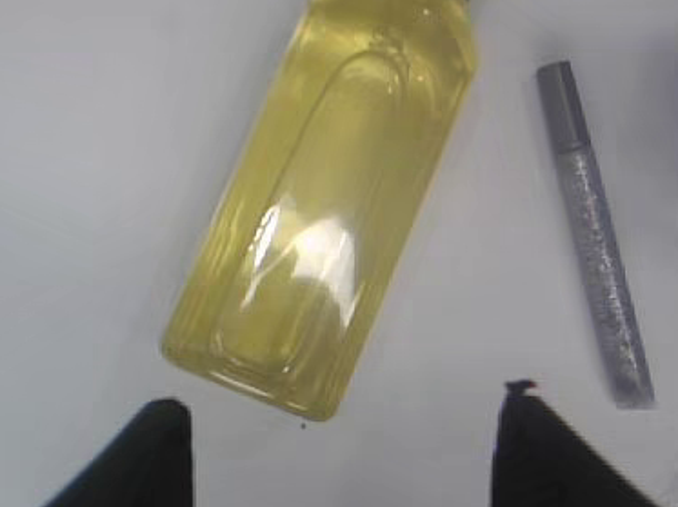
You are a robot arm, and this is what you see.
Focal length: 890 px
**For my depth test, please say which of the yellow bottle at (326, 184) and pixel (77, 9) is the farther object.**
pixel (77, 9)

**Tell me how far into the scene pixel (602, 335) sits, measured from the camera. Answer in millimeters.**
334 millimeters

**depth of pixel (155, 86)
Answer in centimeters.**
32.1 centimeters

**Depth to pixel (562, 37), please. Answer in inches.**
13.3 inches

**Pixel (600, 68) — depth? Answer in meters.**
0.340 meters

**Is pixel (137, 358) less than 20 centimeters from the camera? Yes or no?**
no

